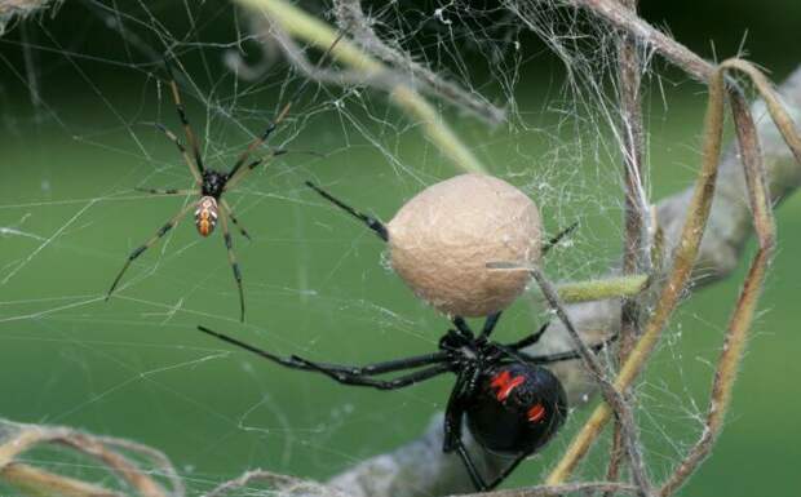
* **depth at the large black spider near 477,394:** 0.16 m.
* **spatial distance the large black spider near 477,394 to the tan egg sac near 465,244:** 0.03 m.
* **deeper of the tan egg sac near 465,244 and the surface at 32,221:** The surface at 32,221.
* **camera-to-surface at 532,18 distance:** 0.16 m.
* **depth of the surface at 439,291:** 0.13 m.
